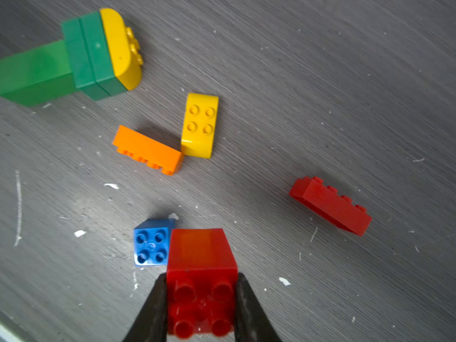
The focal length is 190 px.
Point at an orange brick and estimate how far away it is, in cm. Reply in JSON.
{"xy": [136, 145], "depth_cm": 17.9}
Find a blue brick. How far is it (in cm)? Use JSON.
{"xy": [153, 232], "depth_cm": 17.0}
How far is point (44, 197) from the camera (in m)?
0.211
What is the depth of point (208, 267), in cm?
8.1
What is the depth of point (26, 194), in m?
0.212
